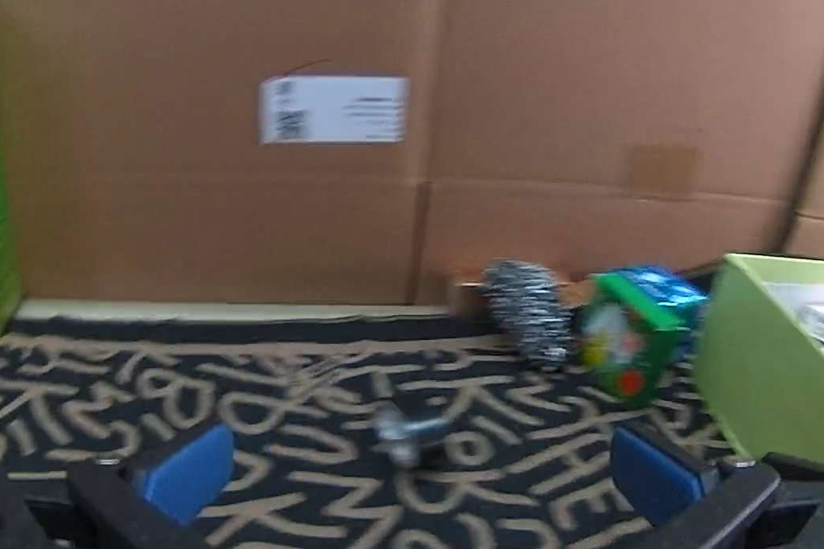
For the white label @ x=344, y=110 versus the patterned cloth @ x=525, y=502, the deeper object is the white label.
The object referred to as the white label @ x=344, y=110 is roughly 3.4 in long.
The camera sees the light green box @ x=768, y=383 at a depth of 11.5 in.
